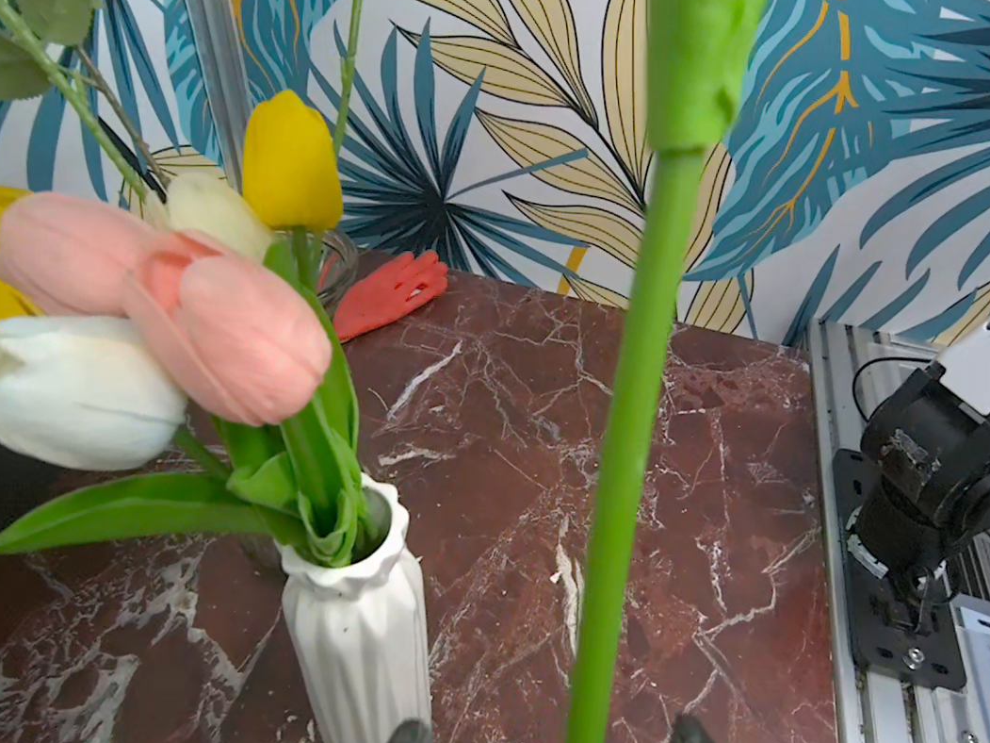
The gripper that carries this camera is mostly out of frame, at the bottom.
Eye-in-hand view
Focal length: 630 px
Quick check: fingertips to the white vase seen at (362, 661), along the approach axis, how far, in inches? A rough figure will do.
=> 5 in
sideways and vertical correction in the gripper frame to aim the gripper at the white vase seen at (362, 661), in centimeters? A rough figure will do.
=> 8 cm to the left, then 14 cm down
